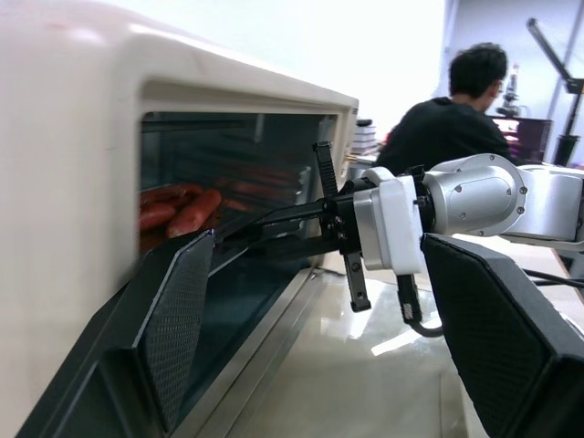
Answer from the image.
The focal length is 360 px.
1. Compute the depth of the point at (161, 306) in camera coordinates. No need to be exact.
66 millimetres
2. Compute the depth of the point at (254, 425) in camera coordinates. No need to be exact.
211 millimetres
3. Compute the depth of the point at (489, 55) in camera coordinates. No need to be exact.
1045 millimetres
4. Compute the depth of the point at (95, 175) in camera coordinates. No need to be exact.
84 millimetres
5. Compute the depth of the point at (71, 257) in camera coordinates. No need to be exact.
86 millimetres
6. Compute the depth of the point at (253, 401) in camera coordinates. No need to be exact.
227 millimetres
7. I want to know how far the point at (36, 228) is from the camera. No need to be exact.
85 millimetres
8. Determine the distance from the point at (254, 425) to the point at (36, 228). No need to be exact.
178 millimetres
